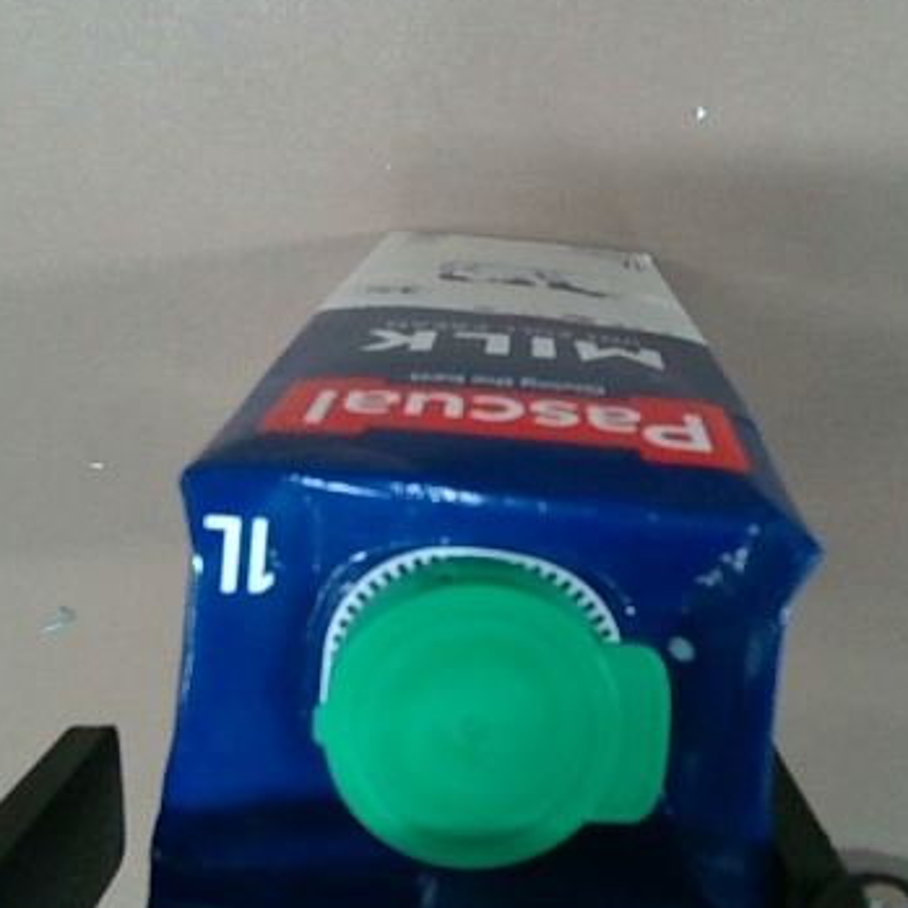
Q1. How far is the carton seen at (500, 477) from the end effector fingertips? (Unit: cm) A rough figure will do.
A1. ~8 cm

